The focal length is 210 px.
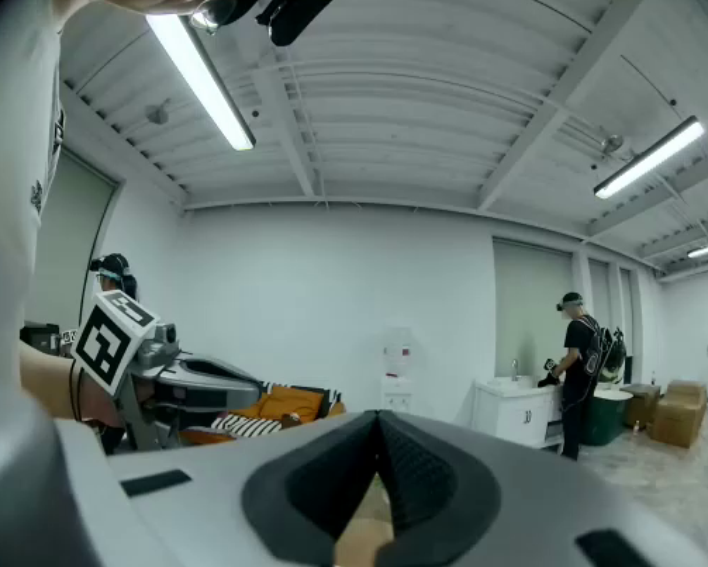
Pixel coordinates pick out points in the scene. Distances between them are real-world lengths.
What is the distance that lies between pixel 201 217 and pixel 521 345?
187.27 inches

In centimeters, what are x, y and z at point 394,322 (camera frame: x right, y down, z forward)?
(43.9, 42.4, 223.1)

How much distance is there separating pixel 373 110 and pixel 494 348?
2687 millimetres

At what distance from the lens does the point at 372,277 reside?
237.1cm

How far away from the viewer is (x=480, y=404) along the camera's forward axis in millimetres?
1777

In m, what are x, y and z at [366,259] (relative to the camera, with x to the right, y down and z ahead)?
(0.142, -0.275, 2.429)

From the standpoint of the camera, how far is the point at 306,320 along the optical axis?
232.4 centimetres

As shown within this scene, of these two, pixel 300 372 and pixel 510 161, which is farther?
pixel 300 372

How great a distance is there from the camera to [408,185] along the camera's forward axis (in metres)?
2.396

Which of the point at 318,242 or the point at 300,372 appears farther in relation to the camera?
the point at 318,242

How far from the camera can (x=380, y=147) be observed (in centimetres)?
193.1

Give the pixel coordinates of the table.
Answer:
(359, 546)

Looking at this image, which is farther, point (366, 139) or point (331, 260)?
point (331, 260)

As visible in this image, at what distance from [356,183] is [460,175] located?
119.8 centimetres

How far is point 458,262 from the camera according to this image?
2332 mm

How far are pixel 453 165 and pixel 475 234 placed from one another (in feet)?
2.938

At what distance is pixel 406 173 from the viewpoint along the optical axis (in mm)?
2228

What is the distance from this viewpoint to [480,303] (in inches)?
86.38
